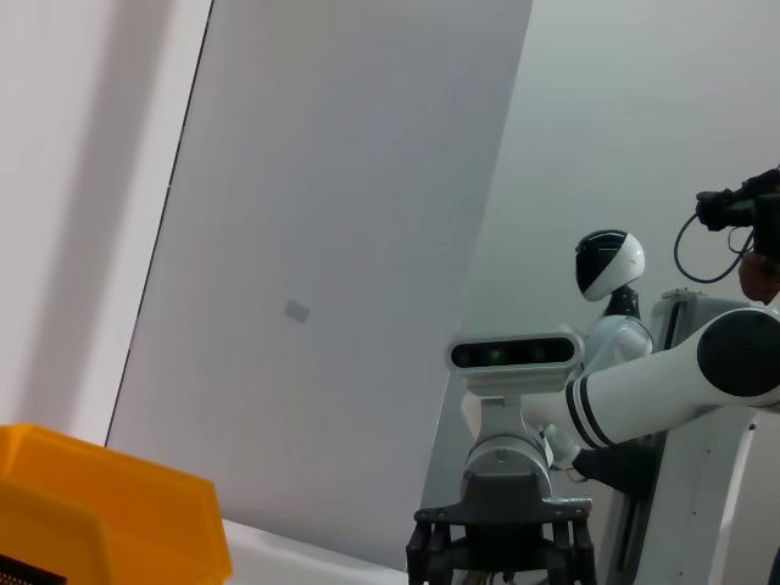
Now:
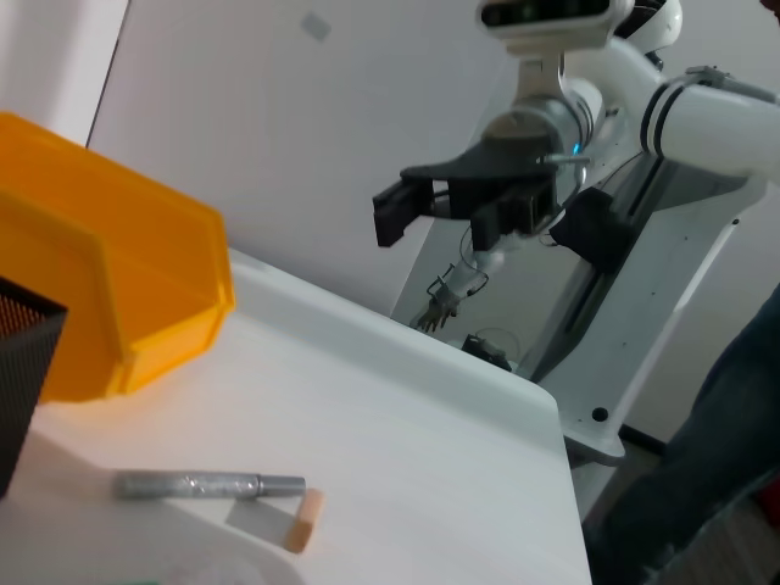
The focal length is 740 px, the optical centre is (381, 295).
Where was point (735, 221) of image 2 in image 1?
[751, 426]
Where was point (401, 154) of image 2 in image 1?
[388, 407]
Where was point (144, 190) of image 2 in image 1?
[144, 474]
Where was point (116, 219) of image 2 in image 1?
[121, 505]
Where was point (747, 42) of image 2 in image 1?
[716, 261]
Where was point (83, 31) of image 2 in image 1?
[98, 350]
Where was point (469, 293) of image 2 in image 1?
hidden
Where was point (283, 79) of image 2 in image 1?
[275, 361]
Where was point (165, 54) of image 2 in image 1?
[171, 357]
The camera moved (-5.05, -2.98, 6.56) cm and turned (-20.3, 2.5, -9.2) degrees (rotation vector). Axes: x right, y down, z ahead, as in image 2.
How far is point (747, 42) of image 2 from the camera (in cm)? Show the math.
Match in image 1: (716, 261)
Lens distortion: small
Without the rotation = (716, 261) rotated by (20.3, -2.5, 9.2) degrees = (722, 44)
Shift in x = 722 − 747 = -25 px
Pixels from centre = 722 − 381 = 341 px
Depth = (focal length × move right − pixels from centre × move ahead) ÷ shift = (740 × (-5.05) − 341 × 6.56) ÷ (-25) = (-3737 − 2236.96) ÷ (-25) = -5973.96 ÷ (-25) = 239.0 cm
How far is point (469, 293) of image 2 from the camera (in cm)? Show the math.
Match in image 1: hidden, so can't triangulate
Estimated depth ≈ 211.6 cm
